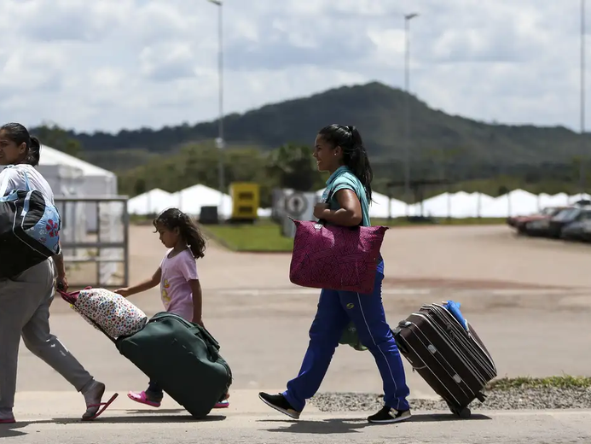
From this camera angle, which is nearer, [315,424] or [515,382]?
[315,424]

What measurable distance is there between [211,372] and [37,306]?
1090 millimetres

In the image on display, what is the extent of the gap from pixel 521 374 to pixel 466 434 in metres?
3.40

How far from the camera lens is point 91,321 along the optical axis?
6365mm

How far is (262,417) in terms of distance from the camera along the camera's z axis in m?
6.65

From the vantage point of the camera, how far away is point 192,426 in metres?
6.13

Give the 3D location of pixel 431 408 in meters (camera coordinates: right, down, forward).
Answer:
(0.94, 1.29, 7.36)

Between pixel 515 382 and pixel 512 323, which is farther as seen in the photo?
pixel 512 323

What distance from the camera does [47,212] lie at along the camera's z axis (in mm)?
5943

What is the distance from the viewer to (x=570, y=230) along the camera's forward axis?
129 feet

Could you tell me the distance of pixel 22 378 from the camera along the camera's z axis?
8.97 metres

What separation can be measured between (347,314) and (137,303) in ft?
31.9

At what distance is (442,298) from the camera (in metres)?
17.1

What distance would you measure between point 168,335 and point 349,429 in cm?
118

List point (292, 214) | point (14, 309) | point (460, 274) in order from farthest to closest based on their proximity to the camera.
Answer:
point (292, 214) > point (460, 274) > point (14, 309)

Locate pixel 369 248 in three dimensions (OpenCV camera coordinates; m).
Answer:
(0.42, 0.15, 6.02)

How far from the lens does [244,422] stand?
636cm

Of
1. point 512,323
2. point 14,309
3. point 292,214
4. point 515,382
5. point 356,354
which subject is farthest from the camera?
point 292,214

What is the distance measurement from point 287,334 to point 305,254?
20.4 ft

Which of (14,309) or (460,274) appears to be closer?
(14,309)

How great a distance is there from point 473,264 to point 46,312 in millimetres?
20674

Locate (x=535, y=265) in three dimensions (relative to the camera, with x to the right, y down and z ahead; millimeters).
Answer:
(5800, 1039, 25775)

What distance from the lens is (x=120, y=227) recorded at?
2278cm
